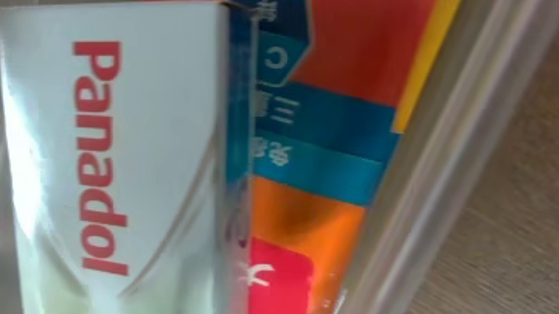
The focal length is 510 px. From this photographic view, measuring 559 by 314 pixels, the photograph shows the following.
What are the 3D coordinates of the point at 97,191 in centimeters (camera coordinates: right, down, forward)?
(-3.8, 0.7, 9.9)

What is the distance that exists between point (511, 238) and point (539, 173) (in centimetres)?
2.4

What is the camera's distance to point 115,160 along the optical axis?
9.7cm

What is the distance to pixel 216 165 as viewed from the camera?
0.093 metres

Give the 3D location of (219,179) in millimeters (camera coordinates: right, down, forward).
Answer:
(-11, 4, 94)

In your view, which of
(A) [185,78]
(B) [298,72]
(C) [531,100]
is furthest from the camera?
(C) [531,100]

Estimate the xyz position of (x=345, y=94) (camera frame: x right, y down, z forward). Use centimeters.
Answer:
(1.4, -1.3, 11.2)

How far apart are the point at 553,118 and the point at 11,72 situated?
0.166 metres

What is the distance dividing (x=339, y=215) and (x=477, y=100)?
0.304ft

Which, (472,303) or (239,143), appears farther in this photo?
(472,303)

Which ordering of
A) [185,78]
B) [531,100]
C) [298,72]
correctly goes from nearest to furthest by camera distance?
[185,78], [298,72], [531,100]

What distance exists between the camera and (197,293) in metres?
0.099

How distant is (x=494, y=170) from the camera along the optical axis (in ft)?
0.613

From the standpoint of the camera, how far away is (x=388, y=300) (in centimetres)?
20.2

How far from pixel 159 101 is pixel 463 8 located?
128mm

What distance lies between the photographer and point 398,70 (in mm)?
111

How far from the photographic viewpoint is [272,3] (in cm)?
11.2

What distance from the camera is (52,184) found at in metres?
0.101

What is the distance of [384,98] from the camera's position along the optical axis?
0.112m

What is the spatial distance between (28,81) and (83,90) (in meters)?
0.013

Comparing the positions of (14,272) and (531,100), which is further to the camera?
(14,272)

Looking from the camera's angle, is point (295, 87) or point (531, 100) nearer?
point (295, 87)

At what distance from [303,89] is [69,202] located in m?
0.056
